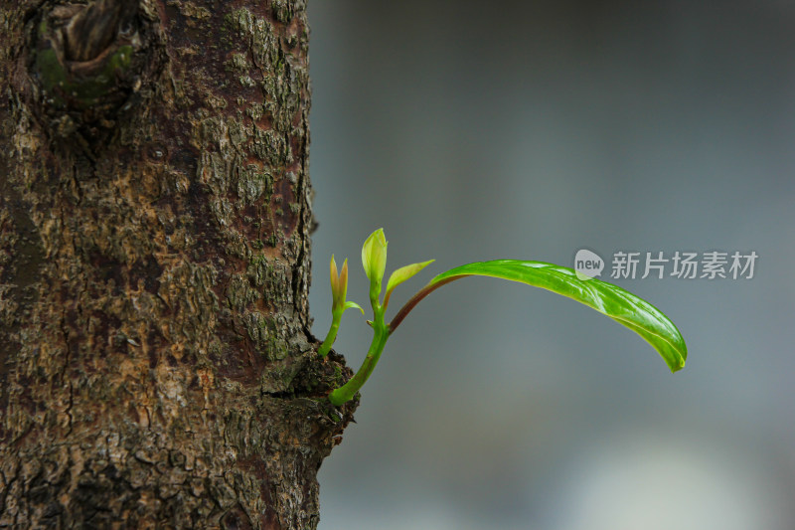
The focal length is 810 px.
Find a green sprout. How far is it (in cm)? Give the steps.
Location: (503, 270)
Opposite edges: (333, 303), (676, 327)
Apparent size = sqrt((676 - 333)^2 + (327 - 303)^2) = 344 px
Physical size: about 11.2 cm
Distance from the camera = focal length * physical size / apparent size = 810 * 11.2 / 344 = 26.4 cm
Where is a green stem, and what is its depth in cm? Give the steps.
Location: (367, 364)
Opposite edges: (338, 406), (383, 308)
Apparent size = sqrt((383 - 338)^2 + (406 - 308)^2) = 108 px
Physical size: about 3.6 cm
Distance from the camera = focal length * physical size / apparent size = 810 * 3.6 / 108 = 27.0 cm
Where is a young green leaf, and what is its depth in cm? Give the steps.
Location: (577, 292)
Opposite edges: (434, 277), (676, 328)
Apparent size = sqrt((676 - 434)^2 + (328 - 277)^2) = 247 px
Physical size: about 8.0 cm
Distance from the camera = focal length * physical size / apparent size = 810 * 8.0 / 247 = 26.2 cm
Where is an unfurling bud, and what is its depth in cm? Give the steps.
Location: (375, 262)
Opposite edges: (374, 305), (378, 229)
Apparent size = sqrt((378 - 374)^2 + (305 - 229)^2) = 76 px
Physical size: about 2.7 cm
Distance from the camera = focal length * physical size / apparent size = 810 * 2.7 / 76 = 28.8 cm
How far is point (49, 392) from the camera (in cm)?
23.9
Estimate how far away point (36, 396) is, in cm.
23.9
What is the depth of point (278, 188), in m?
0.27
